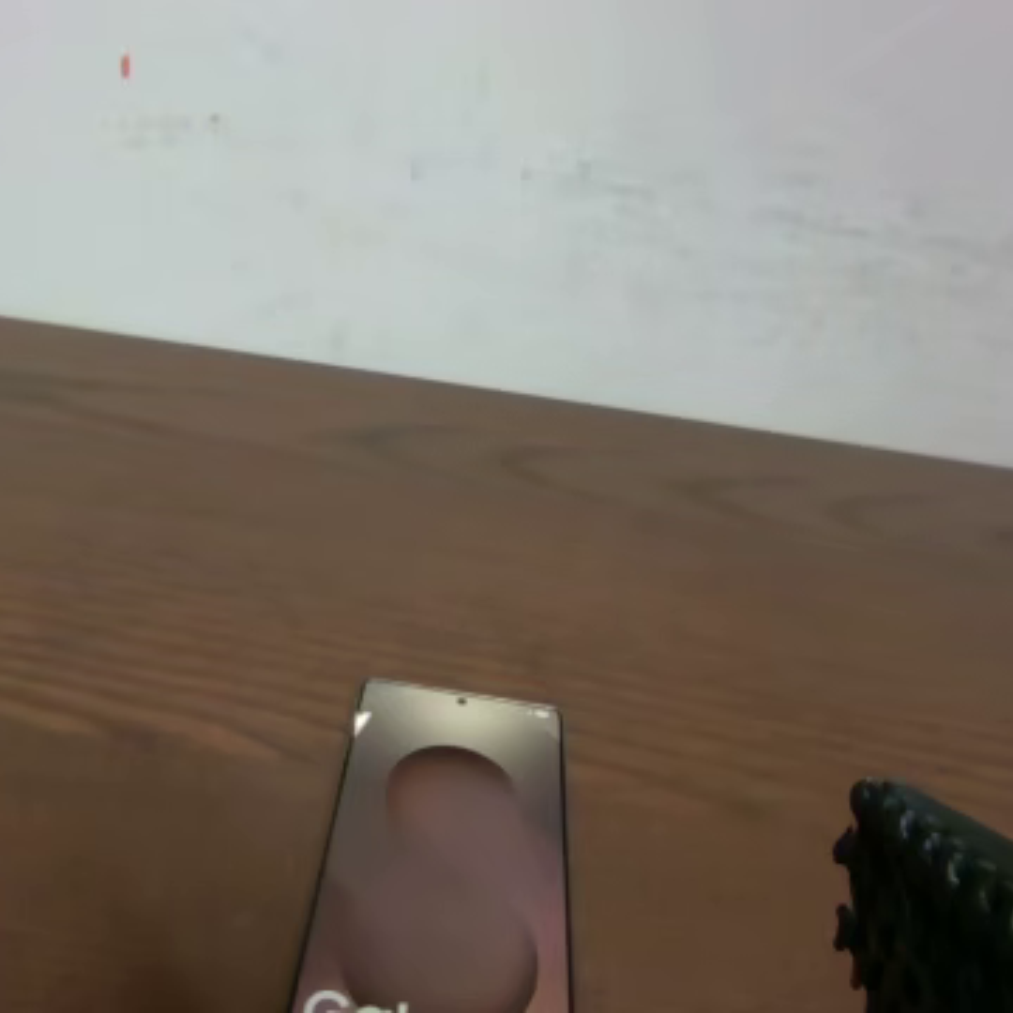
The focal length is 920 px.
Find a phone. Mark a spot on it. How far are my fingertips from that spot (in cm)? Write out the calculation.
Where the fingertips would meet: at (409, 832), depth ≈ 9.5 cm
Phone: at (440, 910), depth ≈ 27.3 cm
Forward = object depth − fingertip depth = 27.3 − 9.5 = 17.8 cm
Right of the fingertips ≈ 0.8 cm
Down from the fingertips ≈ 8.6 cm
Distance = √(forward² + right² + down²) = √(17.8² + 0.8² + 8.6²) = 19.8 cm
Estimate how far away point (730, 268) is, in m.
0.56
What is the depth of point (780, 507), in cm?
53.0
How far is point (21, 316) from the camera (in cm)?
59.2
